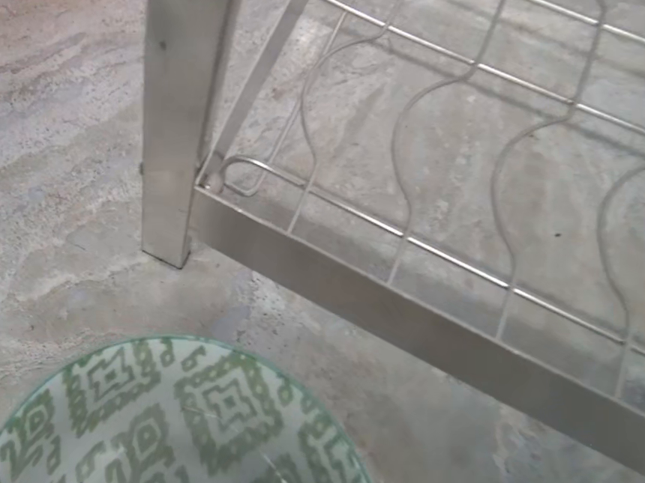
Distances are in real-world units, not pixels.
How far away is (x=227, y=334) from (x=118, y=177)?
8.7cm

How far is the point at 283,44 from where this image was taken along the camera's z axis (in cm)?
28.5

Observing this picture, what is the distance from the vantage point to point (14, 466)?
12.6cm

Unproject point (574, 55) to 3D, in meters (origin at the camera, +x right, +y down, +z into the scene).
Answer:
(0.112, -0.082, 0.328)

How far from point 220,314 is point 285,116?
0.336ft

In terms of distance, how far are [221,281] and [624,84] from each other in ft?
0.721

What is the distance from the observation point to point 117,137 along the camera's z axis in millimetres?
236

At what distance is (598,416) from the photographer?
0.177 metres

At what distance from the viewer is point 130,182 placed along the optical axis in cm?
22.8

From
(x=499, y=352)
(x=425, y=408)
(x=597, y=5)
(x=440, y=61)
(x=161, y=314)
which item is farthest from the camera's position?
(x=597, y=5)

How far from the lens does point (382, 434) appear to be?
21.7 centimetres

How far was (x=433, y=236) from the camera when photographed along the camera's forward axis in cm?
26.2

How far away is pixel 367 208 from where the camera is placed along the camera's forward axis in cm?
25.8

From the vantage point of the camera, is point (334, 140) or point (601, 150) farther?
point (601, 150)

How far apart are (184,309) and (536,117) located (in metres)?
0.193

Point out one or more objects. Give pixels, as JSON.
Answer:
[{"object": "dish rack", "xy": [534, 352]}]

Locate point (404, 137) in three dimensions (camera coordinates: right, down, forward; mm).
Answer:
(34, -45, 281)

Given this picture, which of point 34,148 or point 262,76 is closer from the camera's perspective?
point 34,148
